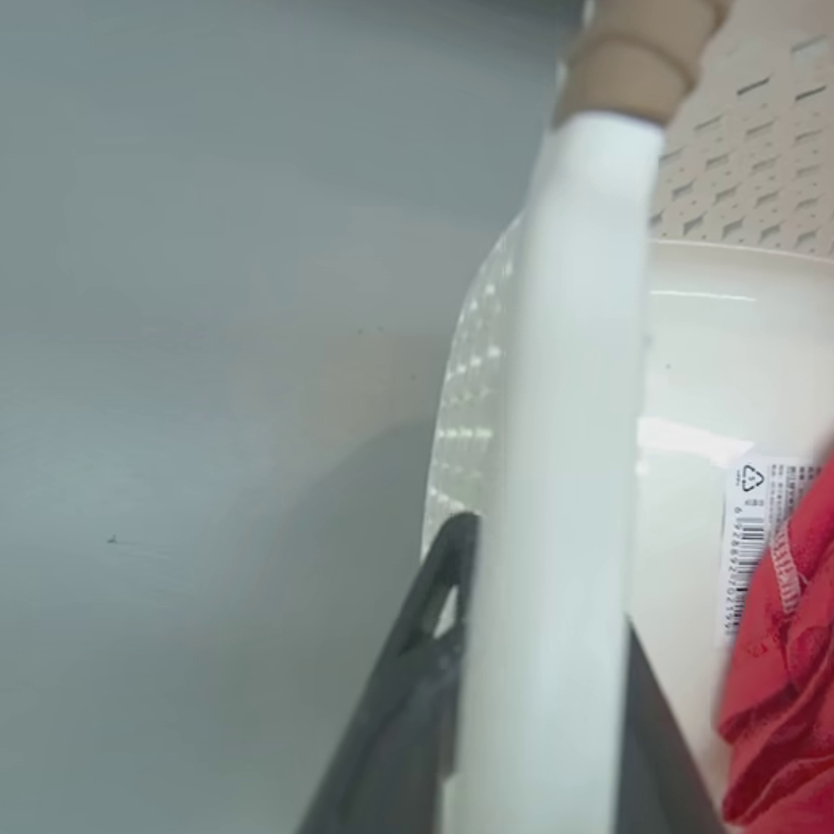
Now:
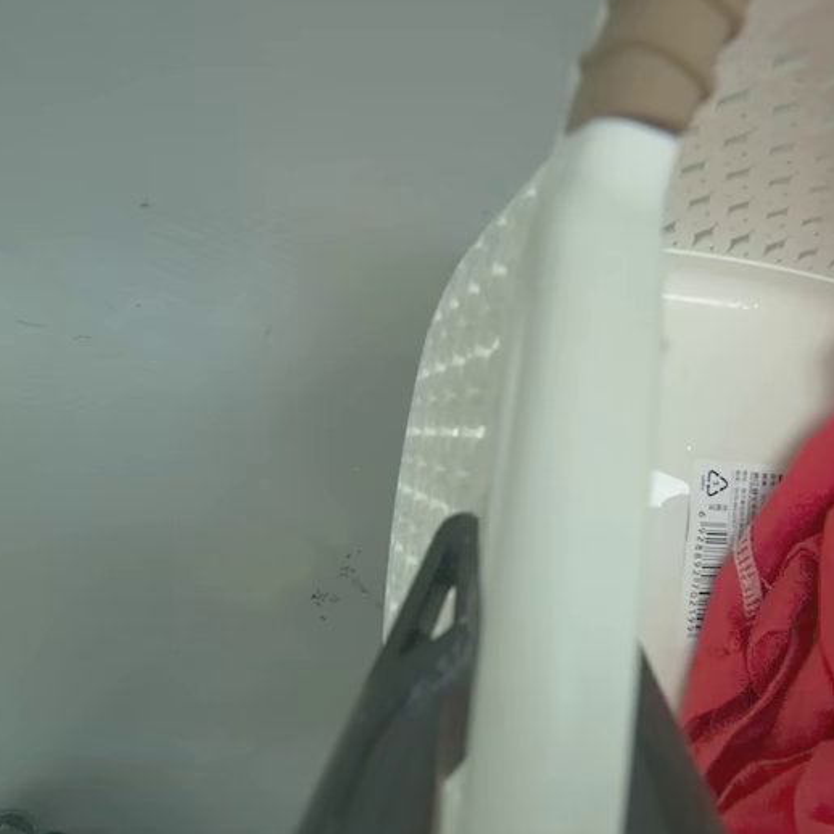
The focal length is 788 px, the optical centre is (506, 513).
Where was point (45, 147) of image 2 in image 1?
[35, 514]
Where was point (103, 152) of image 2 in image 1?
[91, 511]
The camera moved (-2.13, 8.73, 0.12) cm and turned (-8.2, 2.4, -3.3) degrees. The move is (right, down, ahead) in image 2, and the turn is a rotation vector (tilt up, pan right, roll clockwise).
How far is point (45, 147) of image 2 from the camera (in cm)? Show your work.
Match in image 1: (35, 514)
Lens distortion: too large to triangulate
Depth by eye: about 29.7 cm
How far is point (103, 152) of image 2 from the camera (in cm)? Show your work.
Match in image 1: (91, 511)
Lens distortion: too large to triangulate
Depth by eye: about 30.4 cm
